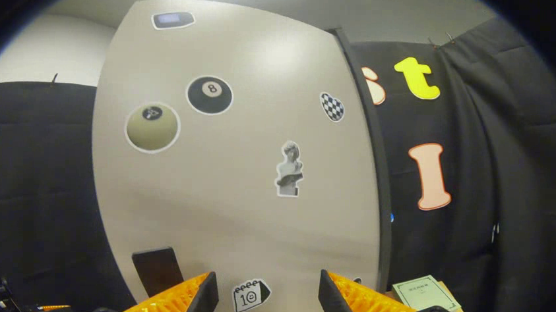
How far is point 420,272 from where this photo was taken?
602 millimetres

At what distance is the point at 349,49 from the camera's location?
32.8cm

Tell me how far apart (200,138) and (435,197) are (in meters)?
0.862

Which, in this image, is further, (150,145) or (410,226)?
(410,226)

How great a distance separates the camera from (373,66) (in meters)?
0.789

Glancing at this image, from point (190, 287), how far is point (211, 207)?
0.248 feet

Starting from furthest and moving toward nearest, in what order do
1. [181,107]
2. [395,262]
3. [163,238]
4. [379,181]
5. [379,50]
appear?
[379,50] > [395,262] > [379,181] > [181,107] > [163,238]

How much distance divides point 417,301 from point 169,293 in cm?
69.3

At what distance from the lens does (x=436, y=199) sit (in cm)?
64.9

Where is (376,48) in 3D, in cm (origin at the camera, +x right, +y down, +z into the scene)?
(46.4, -60.5, 80.4)

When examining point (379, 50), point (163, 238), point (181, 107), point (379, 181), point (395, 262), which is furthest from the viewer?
point (379, 50)

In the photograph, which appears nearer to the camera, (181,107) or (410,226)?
(181,107)

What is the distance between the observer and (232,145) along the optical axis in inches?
7.15

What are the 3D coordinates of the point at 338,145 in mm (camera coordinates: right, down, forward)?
(77, -17, 264)

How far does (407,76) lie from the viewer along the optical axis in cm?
75.4

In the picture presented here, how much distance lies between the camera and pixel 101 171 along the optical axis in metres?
0.112

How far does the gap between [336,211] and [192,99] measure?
0.690 feet

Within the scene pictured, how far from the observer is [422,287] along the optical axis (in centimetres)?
42.9

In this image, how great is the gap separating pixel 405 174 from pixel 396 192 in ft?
0.282

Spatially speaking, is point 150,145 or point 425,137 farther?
point 425,137

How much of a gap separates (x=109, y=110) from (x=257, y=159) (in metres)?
0.141

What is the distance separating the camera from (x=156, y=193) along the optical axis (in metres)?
0.135

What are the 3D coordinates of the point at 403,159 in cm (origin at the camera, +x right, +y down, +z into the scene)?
(47.6, -0.3, 70.5)
